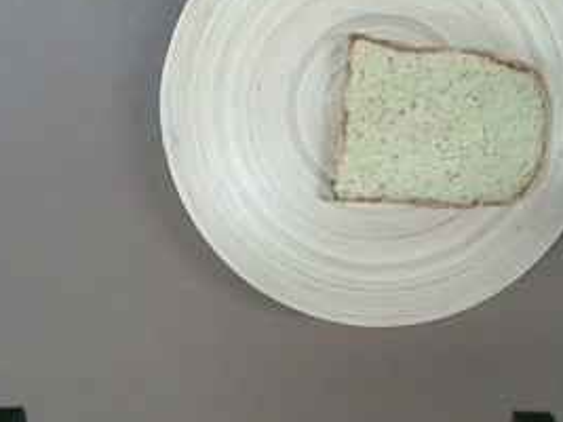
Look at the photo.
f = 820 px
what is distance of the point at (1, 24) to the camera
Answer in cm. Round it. Maybe 58 cm.
